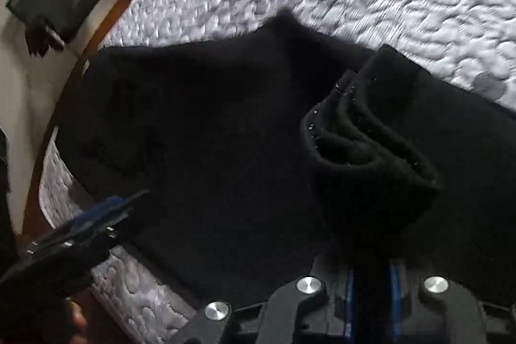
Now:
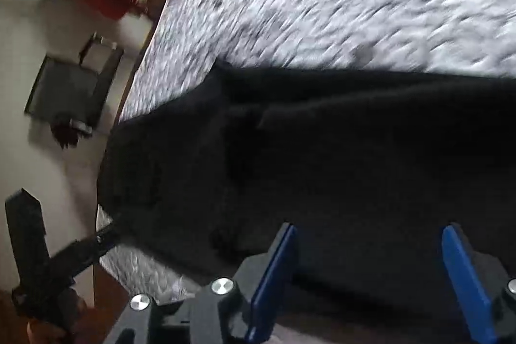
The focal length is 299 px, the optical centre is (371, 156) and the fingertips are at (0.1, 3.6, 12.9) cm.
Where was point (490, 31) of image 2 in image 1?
out of view
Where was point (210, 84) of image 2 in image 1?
[263, 41]
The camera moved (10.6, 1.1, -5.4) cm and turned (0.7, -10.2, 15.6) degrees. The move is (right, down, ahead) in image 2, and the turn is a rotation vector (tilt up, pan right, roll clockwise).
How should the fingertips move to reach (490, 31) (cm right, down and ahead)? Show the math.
Same point in image 1: out of view, so can't triangulate
Estimated depth ≈ 18.8 cm
Right of the camera ≈ 8.5 cm
Down from the camera ≈ -9.0 cm
Offset = (right, down, depth) − fingertips = (8.5, -9.0, 18.8) − (0.1, 3.6, 12.9) = (8.4, -12.6, 5.9) cm
Would the fingertips close on that exact spot? no
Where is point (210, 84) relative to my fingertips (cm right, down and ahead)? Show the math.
Same point in image 1: (263, 41)
Lens distortion: too large to triangulate
Estimated depth ≈ 28.0 cm
Right of the camera ≈ -17.3 cm
Down from the camera ≈ -7.8 cm
Offset = (right, down, depth) − fingertips = (-17.3, -7.8, 28.0) − (0.1, 3.6, 12.9) = (-17.4, -11.4, 15.1) cm
Would the fingertips close on that exact spot? no
